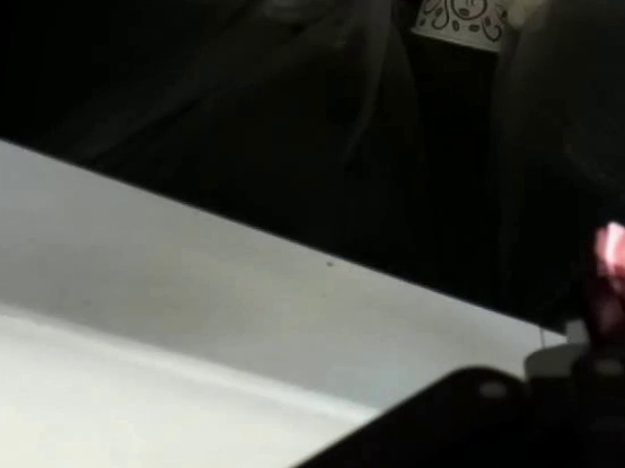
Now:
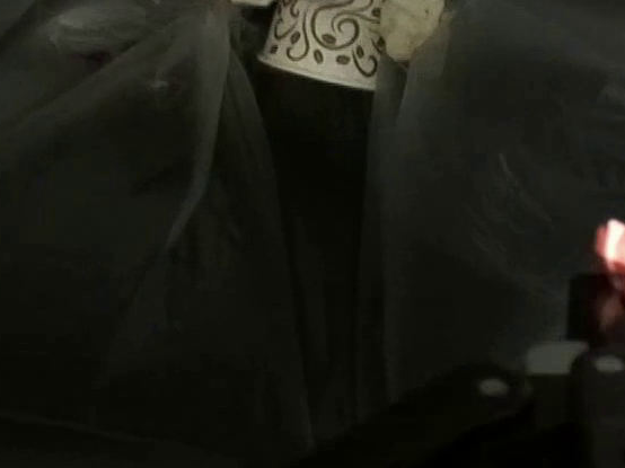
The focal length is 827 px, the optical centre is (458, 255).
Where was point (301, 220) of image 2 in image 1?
[440, 151]
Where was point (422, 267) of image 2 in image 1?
[527, 176]
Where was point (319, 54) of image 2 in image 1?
[457, 24]
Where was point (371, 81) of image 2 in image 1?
[496, 45]
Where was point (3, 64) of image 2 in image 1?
[236, 30]
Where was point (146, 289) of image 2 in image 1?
[326, 191]
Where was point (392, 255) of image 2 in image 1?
[505, 169]
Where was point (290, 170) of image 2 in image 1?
[432, 114]
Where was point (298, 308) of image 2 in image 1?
[435, 215]
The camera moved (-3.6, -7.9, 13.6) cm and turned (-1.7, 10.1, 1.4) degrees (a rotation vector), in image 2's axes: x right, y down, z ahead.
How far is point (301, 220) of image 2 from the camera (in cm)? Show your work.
Same point in image 1: (440, 151)
Lens distortion: small
With the camera's turn undone = (440, 151) rotated by (1.7, -10.1, -1.4) degrees = (289, 126)
Parallax in y = 126 - 220 = -94 px
Pixels from centre = 126 - 255 = -129 px
Depth = (focal length * move down - pixels from centre * move ahead) / parallax = (827 * (-7.9) - (-129) * 13.6) / (-94) = (-6533.3 - (-1754.4)) / (-94) = -4778.9 / (-94) = 50.8 cm
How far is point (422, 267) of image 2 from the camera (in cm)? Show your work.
Same point in image 1: (527, 176)
Lens distortion: small
With the camera's turn undone = (527, 176) rotated by (1.7, -10.1, -1.4) degrees = (379, 151)
Parallax in y = 151 - 267 = -116 px
Pixels from centre = 151 - 255 = -104 px
Depth = (focal length * move down - pixels from centre * move ahead) / parallax = (827 * (-7.9) - (-104) * 13.6) / (-116) = (-6533.3 - (-1414.4)) / (-116) = -5118.9 / (-116) = 44.1 cm
